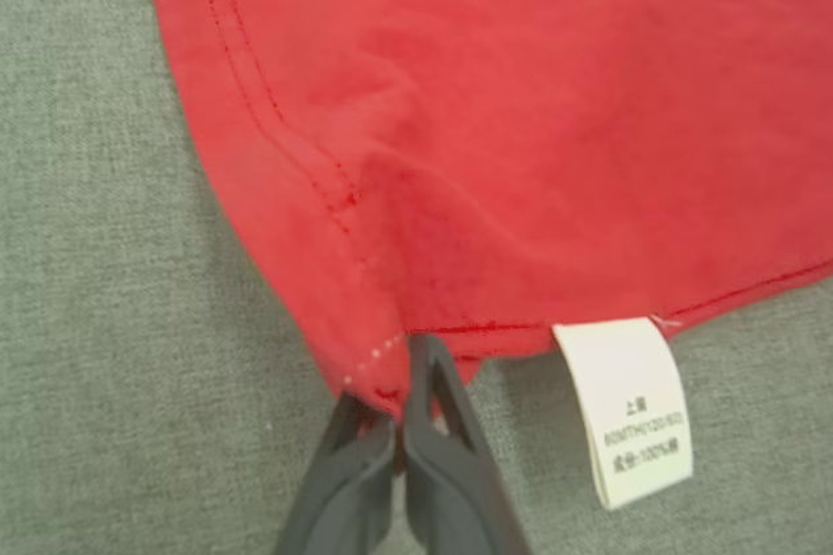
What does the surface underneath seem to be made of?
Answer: It seems to be made of woven grey-green fabric.
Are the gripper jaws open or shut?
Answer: Shut on the red cloth
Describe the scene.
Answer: A dark gripper is pinching the lower edge of a red garment with visible stitching. A white label with printed Chinese text sticks out from the hem. Everything lies over a plain grey-green surface.
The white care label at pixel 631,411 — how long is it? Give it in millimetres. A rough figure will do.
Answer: approximately 30 mm
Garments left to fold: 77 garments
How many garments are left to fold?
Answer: There are 77 garments left to fold.
